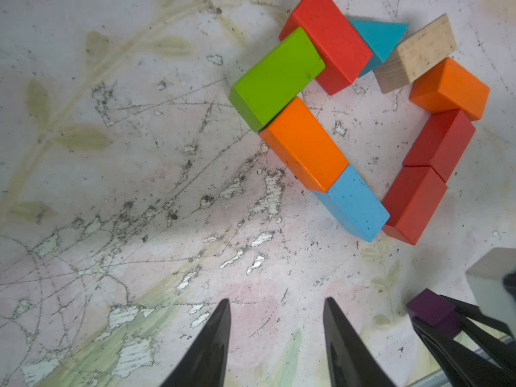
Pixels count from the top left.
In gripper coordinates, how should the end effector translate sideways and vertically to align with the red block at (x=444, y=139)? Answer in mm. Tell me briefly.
You'd move 145 millimetres right and 39 millimetres up.
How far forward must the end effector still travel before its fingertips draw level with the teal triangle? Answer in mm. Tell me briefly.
About 127 millimetres, forward only.
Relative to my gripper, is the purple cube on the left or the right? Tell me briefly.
Right!
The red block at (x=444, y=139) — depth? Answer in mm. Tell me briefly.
Depth: 189 millimetres.
